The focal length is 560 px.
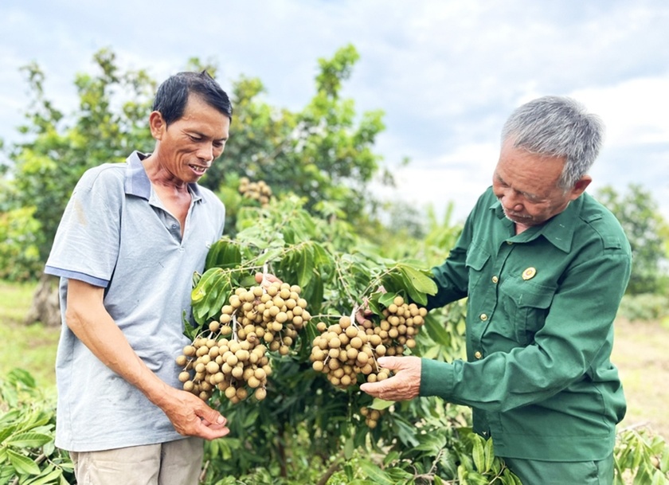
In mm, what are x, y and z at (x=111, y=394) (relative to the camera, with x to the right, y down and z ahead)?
(-688, 469, 1711)

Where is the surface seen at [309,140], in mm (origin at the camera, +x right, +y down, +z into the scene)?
(-266, -1080, 5883)

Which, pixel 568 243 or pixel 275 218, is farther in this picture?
pixel 275 218

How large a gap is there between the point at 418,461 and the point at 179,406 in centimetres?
101

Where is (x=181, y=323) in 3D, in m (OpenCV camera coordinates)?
(-0.51, 0.27, 1.85)

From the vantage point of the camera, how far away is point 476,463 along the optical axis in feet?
6.10

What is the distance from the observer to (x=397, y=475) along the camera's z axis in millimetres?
2035

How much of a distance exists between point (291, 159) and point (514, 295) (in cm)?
430

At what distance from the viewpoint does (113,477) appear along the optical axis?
1.70 m

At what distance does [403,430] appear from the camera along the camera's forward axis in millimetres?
2316

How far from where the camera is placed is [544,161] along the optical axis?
5.00ft

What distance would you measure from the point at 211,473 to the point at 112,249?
152 centimetres

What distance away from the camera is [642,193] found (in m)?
12.9

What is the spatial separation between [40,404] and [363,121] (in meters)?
4.43

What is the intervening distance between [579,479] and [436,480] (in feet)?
1.53

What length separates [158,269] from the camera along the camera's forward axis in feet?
5.92

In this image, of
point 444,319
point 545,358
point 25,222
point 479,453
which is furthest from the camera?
point 25,222

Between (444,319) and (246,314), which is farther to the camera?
(444,319)

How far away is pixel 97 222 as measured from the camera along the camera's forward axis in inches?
65.7

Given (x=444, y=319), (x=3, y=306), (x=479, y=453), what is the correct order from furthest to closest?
(x=3, y=306) → (x=444, y=319) → (x=479, y=453)

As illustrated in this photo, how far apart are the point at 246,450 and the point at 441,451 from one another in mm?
1197

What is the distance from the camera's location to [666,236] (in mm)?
13078

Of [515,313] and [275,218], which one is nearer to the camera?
[515,313]
